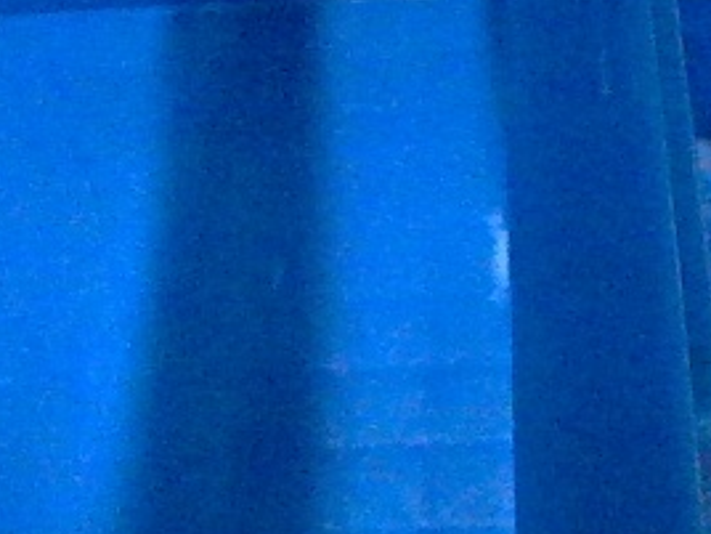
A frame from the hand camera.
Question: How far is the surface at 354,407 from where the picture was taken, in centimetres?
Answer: 26.5 cm

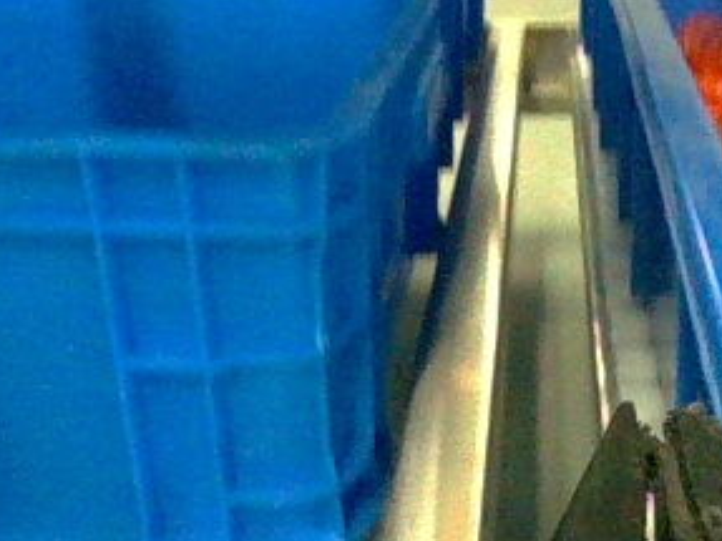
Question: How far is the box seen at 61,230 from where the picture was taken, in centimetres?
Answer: 32.7 cm

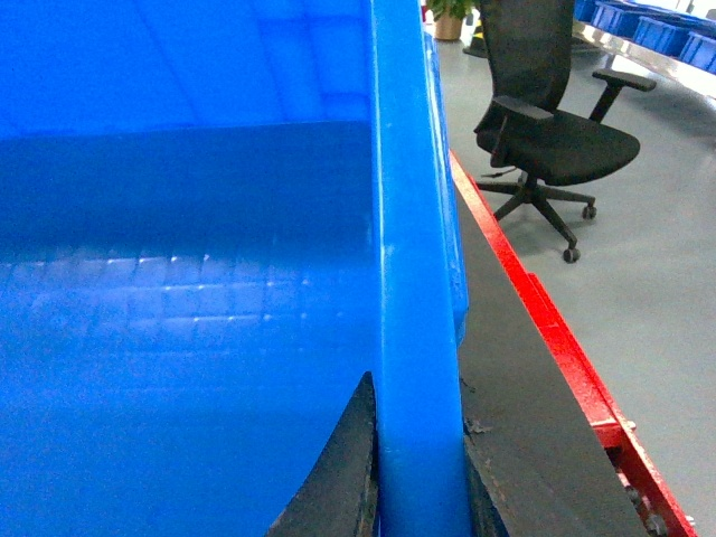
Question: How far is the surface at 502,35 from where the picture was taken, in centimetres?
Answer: 167.0 cm

